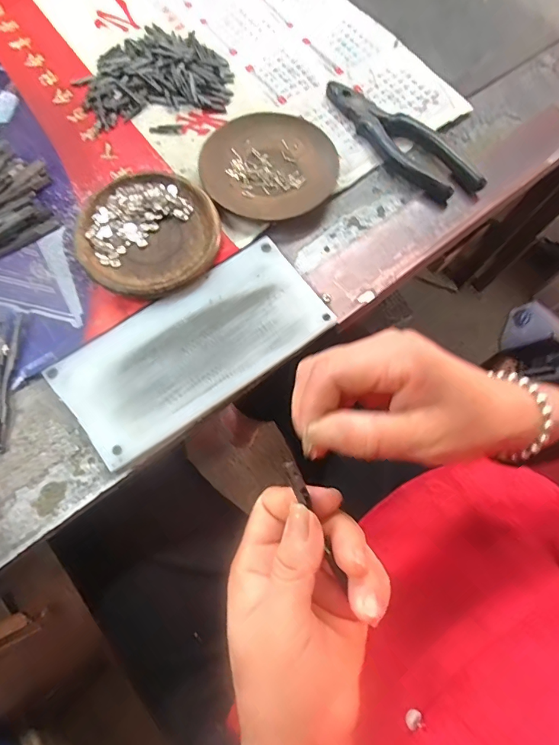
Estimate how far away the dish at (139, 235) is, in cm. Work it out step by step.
Edges: (74, 235), (221, 235)
True span across the view ≈ 11.9 cm
Apparent span = 221 − 74 = 147 px
Focal length ≈ 430 px
Depth = focal length × true span ÷ apparent span = 430 × 11.9 ÷ 147 = 34.8 cm
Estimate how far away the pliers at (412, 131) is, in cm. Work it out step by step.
Edges: (333, 81), (472, 196)
True span across the view ≈ 16.3 cm
Apparent span = √((472 − 333)² + (196 − 81)²) = 180 px
Depth = focal length × true span ÷ apparent span = 430 × 16.3 ÷ 180 = 38.9 cm
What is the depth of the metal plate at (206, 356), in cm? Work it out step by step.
Edges: (81, 426), (301, 275)
True span across the view ≈ 20.0 cm
Apparent span = √((301 − 81)² + (426 − 275)²) = 267 px
Depth = focal length × true span ÷ apparent span = 430 × 20.0 ÷ 267 = 32.2 cm
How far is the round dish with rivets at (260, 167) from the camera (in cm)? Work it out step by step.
Edges: (198, 167), (339, 167)
True span across the view ≈ 12.4 cm
Apparent span = 339 − 198 = 141 px
Depth = focal length × true span ÷ apparent span = 430 × 12.4 ÷ 141 = 37.8 cm
